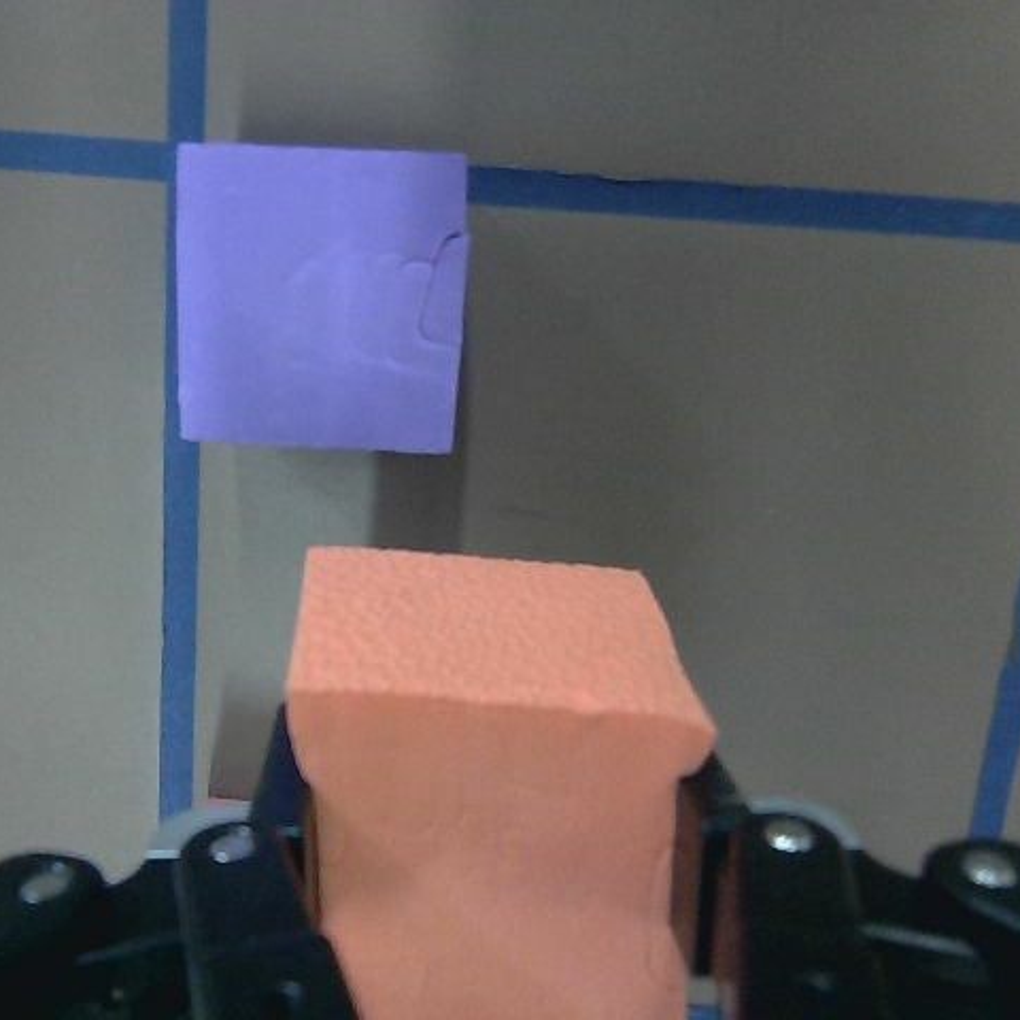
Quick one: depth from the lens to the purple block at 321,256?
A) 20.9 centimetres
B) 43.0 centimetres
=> A) 20.9 centimetres
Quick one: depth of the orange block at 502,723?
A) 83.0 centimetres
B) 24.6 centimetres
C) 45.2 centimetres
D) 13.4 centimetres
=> D) 13.4 centimetres
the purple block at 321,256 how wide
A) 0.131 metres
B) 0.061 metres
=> B) 0.061 metres
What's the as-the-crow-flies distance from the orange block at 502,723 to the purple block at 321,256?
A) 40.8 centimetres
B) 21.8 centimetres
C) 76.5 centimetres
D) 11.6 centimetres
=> D) 11.6 centimetres
